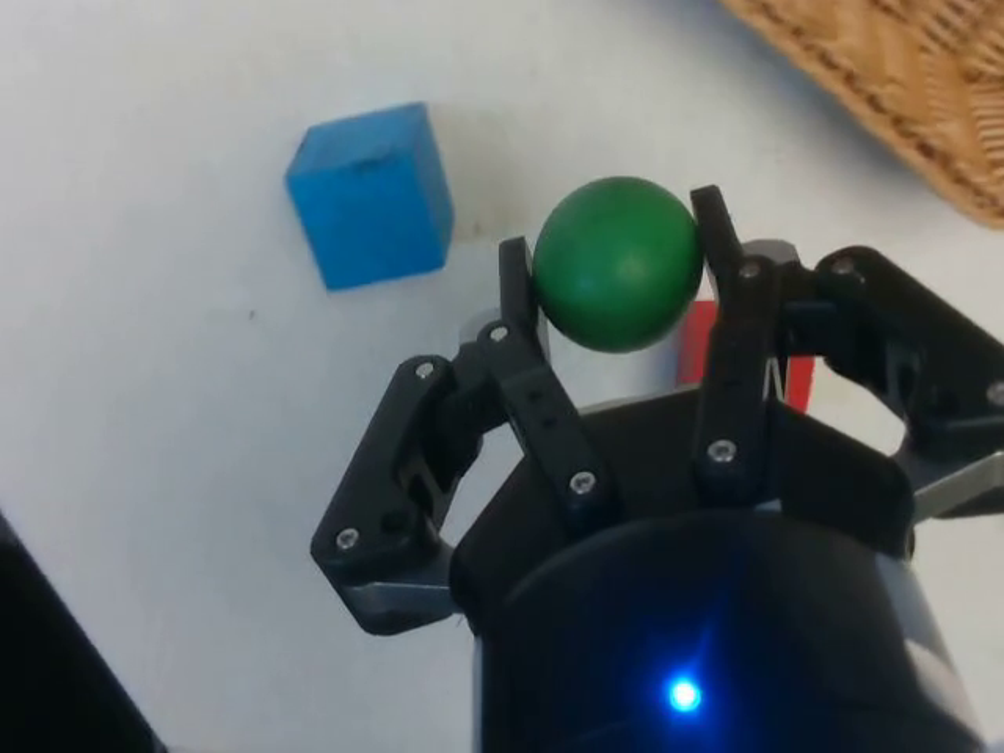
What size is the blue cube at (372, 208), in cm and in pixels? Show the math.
Real size ≈ 6.6 cm
Endpoints: (350, 118), (390, 278)
Size in pixels = √((390 - 350)² + (278 - 118)²) = 165 px
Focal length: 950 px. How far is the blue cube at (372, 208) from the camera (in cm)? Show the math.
Depth = focal length · real size / size in pixels = 950 · 6.6 / 165 = 38.0 cm
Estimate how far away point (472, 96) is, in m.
0.38
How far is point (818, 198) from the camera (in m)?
0.40
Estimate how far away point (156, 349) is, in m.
0.46
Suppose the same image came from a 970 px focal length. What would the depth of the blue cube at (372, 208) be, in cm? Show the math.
Depth = focal length · real size / size in pixels = 970 · 6.6 / 165 = 38.8 cm
